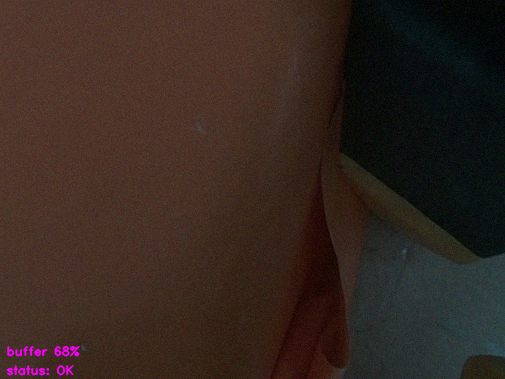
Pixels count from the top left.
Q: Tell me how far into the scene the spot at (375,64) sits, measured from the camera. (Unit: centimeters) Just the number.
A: 9.0
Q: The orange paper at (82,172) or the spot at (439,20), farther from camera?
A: orange paper at (82,172)
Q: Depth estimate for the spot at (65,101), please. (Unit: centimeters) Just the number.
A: 10.9
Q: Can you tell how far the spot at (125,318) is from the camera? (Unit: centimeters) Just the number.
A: 9.9
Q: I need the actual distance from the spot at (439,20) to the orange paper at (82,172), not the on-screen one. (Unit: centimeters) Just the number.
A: 7.2
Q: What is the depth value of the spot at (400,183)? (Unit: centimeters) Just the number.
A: 10.8
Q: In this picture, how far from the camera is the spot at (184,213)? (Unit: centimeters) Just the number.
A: 9.7
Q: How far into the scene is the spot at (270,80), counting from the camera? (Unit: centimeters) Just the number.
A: 9.4
